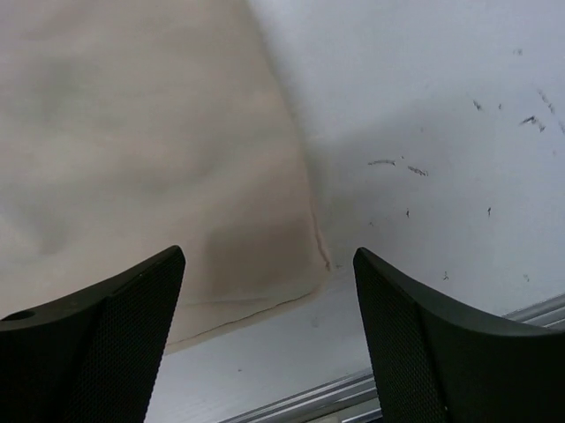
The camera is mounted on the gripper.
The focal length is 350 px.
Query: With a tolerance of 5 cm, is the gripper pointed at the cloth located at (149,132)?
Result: Nope
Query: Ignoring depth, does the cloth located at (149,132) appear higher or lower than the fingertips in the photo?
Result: In the photo, the cloth located at (149,132) appears higher than the fingertips.
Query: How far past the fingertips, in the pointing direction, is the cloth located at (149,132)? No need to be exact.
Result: The cloth located at (149,132) is 7 cm ahead.
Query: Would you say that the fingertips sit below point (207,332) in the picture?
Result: Nope.
